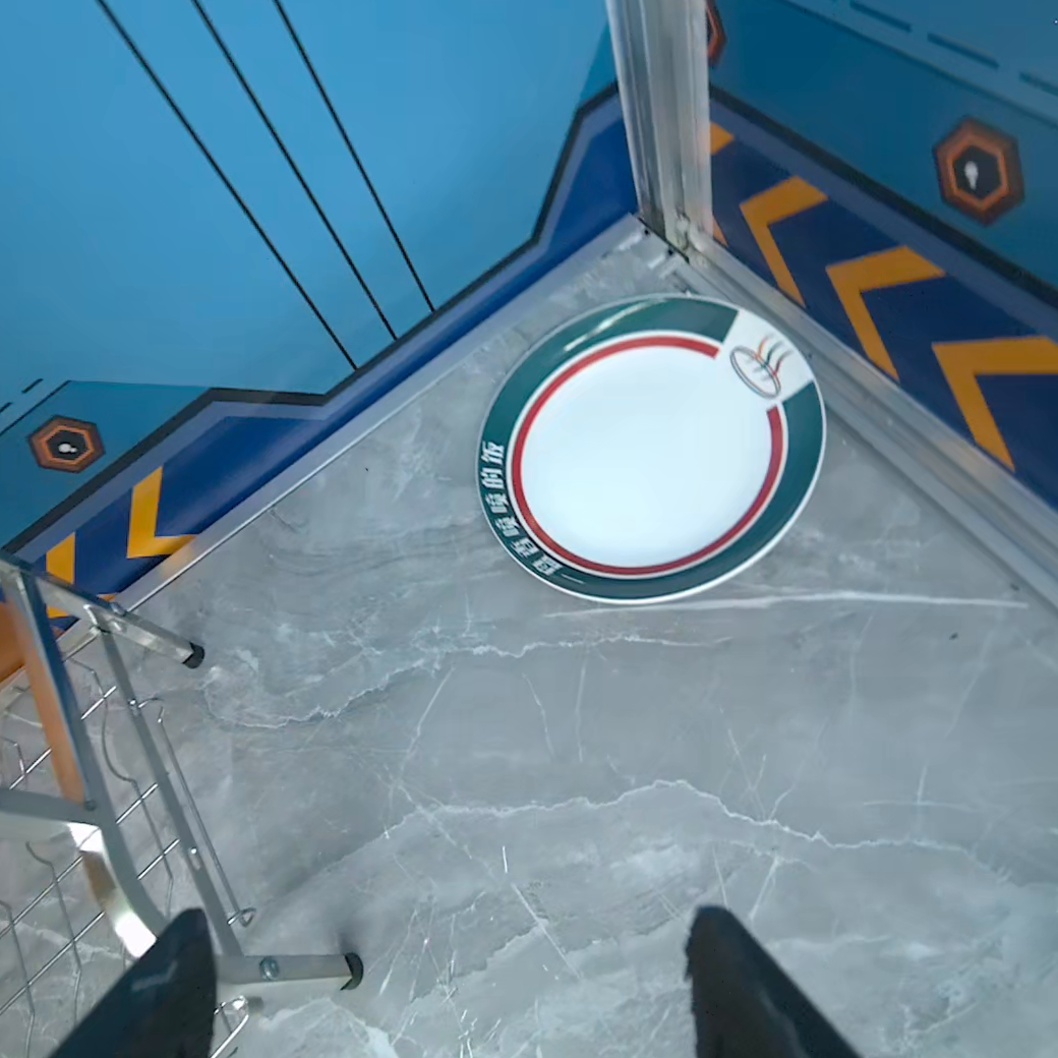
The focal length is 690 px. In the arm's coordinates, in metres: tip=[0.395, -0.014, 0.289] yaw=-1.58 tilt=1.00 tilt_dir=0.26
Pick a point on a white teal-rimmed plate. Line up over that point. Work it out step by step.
White teal-rimmed plate: at (652, 436)
Where the gripper would land: (663, 935)
Error right in the picture ~ 0.031 m
Error up in the picture ~ 0.260 m
Picture right, in the arm's axes = (cos(yaw), sin(yaw)) = (cos(-1.58), sin(-1.58)) = (-0.009, -1.000)
Picture up, in the arm's axes = (-sin(yaw), cos(yaw)) = (1.000, -0.009)
Move = error right * picture right + error up * picture up = 0.031 * (-0.009, -1.000) + 0.260 * (1.000, -0.009) = (0.260, -0.033) m
New position = tip + move = (0.395, -0.014) + (0.260, -0.033) = (0.655, -0.047) m
Distance to move = sqrt(0.260**2 + (-0.033)**2) = 0.262 m
Lined up to begin with (within 0.02 m)? 0.262 >= 0.02, so no
